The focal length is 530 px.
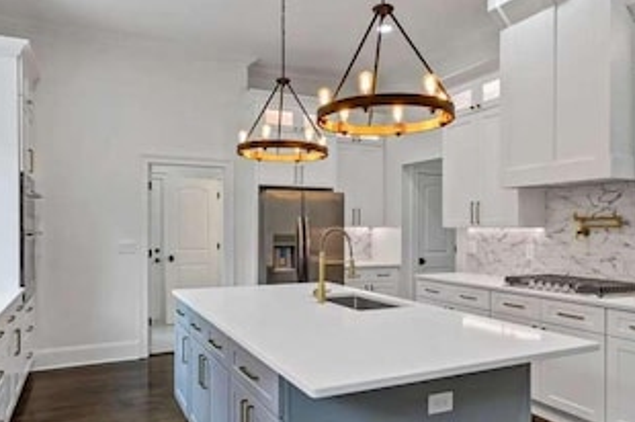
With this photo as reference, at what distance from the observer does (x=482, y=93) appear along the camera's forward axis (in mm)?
4670

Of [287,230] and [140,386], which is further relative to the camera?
[287,230]

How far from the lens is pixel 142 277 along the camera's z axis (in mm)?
5242

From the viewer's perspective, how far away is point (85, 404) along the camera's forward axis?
393cm

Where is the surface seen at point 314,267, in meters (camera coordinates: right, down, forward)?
(-0.04, 0.62, 5.81)

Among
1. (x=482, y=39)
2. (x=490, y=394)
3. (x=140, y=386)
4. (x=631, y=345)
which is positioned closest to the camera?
(x=490, y=394)

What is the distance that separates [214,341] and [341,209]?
11.2 feet

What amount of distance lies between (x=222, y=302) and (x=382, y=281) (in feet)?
11.2

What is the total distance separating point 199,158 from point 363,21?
215 centimetres

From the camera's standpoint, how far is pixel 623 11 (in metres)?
3.35

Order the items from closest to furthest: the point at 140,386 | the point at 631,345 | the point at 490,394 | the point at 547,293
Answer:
the point at 490,394 < the point at 631,345 < the point at 547,293 < the point at 140,386

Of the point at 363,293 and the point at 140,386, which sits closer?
the point at 363,293

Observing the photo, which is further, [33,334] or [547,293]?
[33,334]

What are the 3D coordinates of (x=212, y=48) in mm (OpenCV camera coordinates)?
(-1090, -1680, 5383)

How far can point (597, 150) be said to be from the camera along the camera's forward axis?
342cm

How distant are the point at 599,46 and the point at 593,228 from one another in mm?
1327

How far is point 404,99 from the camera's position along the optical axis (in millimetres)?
2314

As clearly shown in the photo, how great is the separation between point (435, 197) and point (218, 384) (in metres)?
4.57

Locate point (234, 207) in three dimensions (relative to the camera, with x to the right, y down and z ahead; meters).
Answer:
(-0.90, -0.04, 5.68)

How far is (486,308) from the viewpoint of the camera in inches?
161

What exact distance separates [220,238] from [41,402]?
2.27 metres

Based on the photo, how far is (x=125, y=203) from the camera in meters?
5.21

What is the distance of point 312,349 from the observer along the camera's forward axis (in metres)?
2.01
